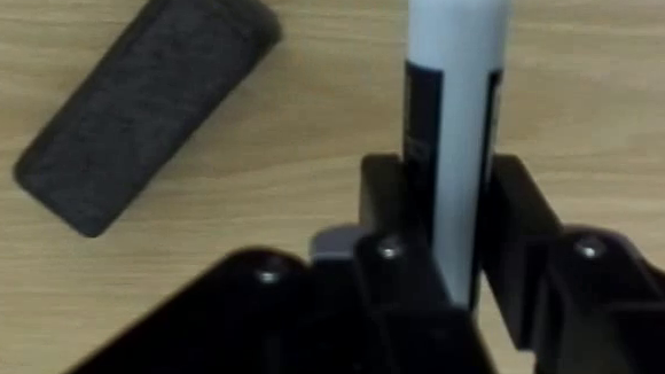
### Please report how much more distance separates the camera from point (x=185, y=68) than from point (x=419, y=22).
The distance from the camera to point (x=185, y=68) exceeds that to point (x=419, y=22) by 181 mm.

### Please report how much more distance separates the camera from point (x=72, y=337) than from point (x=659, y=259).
The distance from the camera to point (x=72, y=337) exceeds that to point (x=659, y=259) by 56 mm.

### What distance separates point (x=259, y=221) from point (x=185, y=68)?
Taking depth into account, point (x=259, y=221) and point (x=185, y=68) are 89 mm apart.

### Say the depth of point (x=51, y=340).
Seen from the camera, point (x=51, y=340) lies at a depth of 432 mm.

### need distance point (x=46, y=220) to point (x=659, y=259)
Point (x=659, y=259) lies at a distance from point (x=46, y=220) of about 280 mm.

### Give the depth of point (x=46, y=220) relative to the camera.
In this image, the depth of point (x=46, y=220) is roughly 402 mm.

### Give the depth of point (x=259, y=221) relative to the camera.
Point (x=259, y=221) sits 388 mm from the camera.

